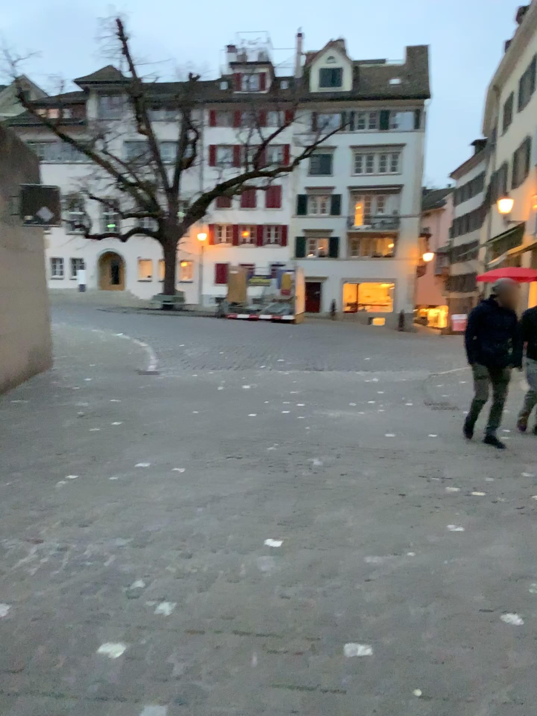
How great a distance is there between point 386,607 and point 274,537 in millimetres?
878

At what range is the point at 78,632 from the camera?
7.67 feet

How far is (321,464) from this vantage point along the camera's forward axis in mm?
4871

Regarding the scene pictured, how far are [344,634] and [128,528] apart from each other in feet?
4.81

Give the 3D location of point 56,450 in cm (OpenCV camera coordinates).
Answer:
(-170, 81, 476)

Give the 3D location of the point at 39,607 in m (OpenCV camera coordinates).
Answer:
(-0.97, 1.09, 2.50)

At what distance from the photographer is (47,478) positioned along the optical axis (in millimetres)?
4148

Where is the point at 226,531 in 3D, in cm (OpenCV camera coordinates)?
(-24, 105, 343)

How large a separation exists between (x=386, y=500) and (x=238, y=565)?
1.48 metres

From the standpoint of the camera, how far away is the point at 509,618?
266 centimetres

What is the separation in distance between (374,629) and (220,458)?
2.53 meters

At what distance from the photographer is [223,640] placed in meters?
2.35

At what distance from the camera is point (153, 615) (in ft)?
8.16

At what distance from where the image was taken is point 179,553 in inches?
122

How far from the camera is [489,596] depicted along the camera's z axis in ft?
9.37

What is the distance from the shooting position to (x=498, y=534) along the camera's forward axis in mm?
3639
